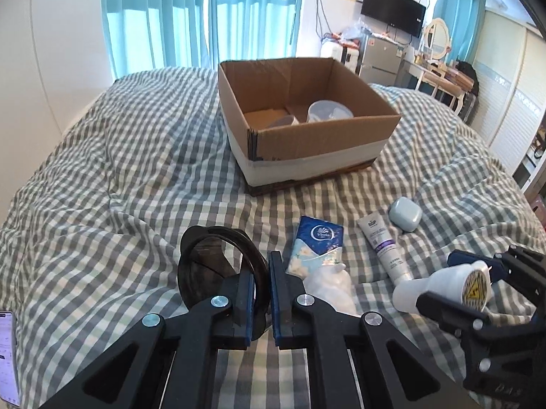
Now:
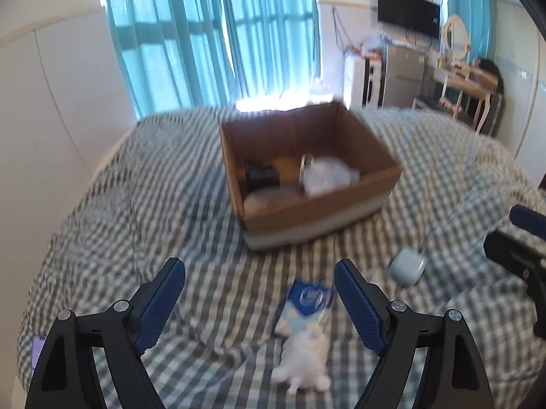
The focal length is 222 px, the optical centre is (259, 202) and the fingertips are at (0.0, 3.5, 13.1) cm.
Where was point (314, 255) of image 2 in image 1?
[315, 197]
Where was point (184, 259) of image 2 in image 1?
[172, 199]
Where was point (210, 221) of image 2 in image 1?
[200, 161]
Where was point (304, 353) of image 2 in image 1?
[332, 289]
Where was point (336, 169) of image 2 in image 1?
[337, 110]
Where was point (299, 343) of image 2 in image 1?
[322, 279]
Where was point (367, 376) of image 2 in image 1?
[393, 319]
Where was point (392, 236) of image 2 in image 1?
[387, 187]
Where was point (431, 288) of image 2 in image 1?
[431, 233]
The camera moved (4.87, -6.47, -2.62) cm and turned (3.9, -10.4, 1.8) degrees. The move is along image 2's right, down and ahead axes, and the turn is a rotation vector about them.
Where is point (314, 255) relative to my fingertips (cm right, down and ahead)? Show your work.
Same point in image 1: (315, 197)
Lens distortion: small
Corrected for the turn = (315, 197) rotated by (-3.9, 10.4, -1.8) degrees = (361, 210)
Parallax in x = 361 - 314 = 47 px
Pixels from centre = 361 - 259 = 102 px
Depth = (focal length · move right - pixels from centre · move ahead) / parallax = (222 · 4.87 - 102 · (-2.62)) / 47 = (1081.14 - (-267.24)) / 47 = 1348.38 / 47 = 28.7 cm
Right of the camera ≈ 7.5 cm
Down from the camera ≈ 7.1 cm
From the fingertips = (right, down, depth) - fingertips = (7.5, 7.1, 28.7) - (0.0, 3.5, 13.1) = (7.5, 3.6, 15.6) cm
If I closed now, would that point be between the fingertips? no
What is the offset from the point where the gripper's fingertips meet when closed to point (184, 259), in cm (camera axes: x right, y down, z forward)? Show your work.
Same point in image 1: (172, 199)
Lens distortion: too large to triangulate
Estimated depth ≈ 29.5 cm
Right of the camera ≈ -10.5 cm
Down from the camera ≈ 8.1 cm
From the fingertips = (right, down, depth) - fingertips = (-10.5, 8.1, 29.5) - (0.0, 3.5, 13.1) = (-10.5, 4.6, 16.4) cm
If I closed now, would that point be between the fingertips? no
